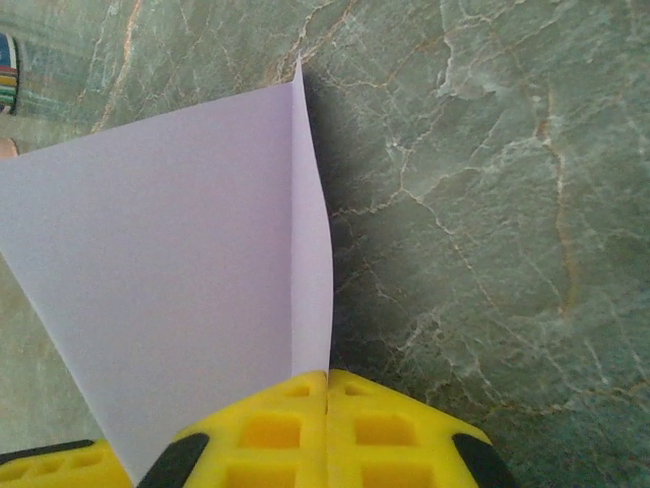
Q: Work out which of pixel 445,93 and pixel 169,56 is closer to the camera.
A: pixel 445,93
Q: What is the Euclidean distance between pixel 609,134 and pixel 169,56?
A: about 164 millimetres
Q: What is the depth separation between pixel 609,134 and pixel 148,105, the farther of the two?
A: about 111 millimetres
Q: What depth does the camera see pixel 84,108 at?
A: about 232 millimetres
Q: So how far is pixel 445,93 from pixel 84,108?
A: about 227 millimetres
